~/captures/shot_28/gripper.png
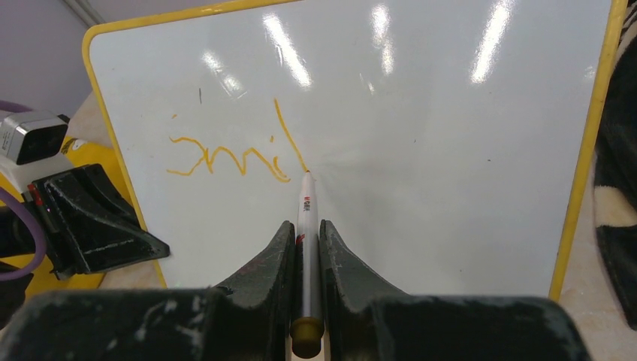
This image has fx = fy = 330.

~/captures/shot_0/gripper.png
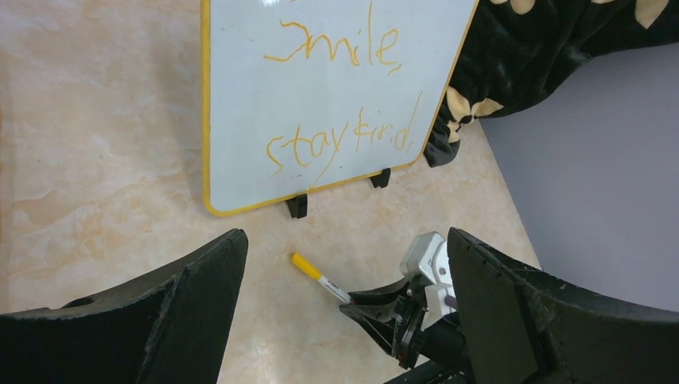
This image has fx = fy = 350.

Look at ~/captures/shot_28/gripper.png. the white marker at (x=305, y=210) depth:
161 mm
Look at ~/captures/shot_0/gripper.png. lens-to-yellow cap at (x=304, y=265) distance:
397 mm
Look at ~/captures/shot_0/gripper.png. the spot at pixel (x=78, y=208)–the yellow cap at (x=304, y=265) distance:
223 mm
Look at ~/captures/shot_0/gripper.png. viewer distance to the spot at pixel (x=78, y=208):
306 mm
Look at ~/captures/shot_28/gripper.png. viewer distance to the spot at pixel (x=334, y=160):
225 mm
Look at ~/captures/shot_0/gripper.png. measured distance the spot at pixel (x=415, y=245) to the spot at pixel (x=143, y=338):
241 mm
